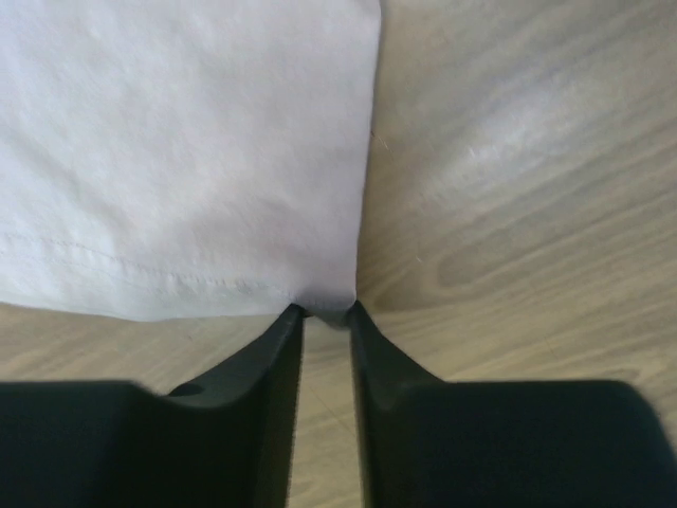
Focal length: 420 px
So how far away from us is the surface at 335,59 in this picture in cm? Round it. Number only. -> 11
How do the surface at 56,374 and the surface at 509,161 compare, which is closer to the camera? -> surface at 509,161
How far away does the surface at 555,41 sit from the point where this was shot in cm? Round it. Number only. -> 11
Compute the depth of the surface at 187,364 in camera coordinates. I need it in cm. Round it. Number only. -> 17
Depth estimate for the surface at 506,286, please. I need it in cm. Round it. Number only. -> 14
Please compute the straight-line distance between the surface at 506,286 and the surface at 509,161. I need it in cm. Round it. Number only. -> 4
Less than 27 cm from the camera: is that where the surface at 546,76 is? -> Yes
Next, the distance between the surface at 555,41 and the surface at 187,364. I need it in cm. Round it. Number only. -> 17
